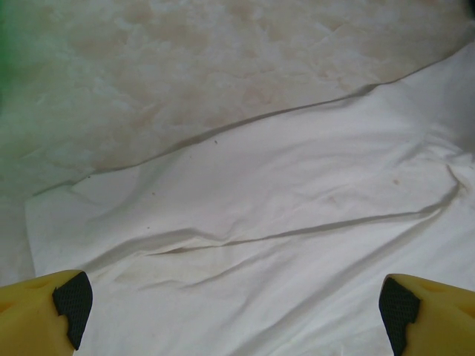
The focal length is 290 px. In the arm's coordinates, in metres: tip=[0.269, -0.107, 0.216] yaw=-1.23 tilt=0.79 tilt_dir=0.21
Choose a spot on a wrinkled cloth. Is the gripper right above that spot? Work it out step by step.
Wrinkled cloth: at (282, 222)
Going straight down, the gripper lands at: (207, 280)
Gap right in the picture ≈ 0.077 m
Gap up in the picture ≈ 0.060 m
Picture right, in the arm's axes = (cos(yaw), sin(yaw)) = (cos(-1.23), sin(-1.23)) = (0.334, -0.942)
Picture up, in the arm's axes = (-sin(yaw), cos(yaw)) = (0.942, 0.334)
Move = gap right * picture right + gap up * picture up = 0.077 * (0.334, -0.942) + 0.060 * (0.942, 0.334) = (0.082, -0.052) m
New position = tip + move = (0.269, -0.107) + (0.082, -0.052) = (0.351, -0.159) m
Distance to move = sqrt(0.082^2 + (-0.052)^2) = 0.097 m
Lined up (within 0.02 m)? 0.097 >= 0.02, so no
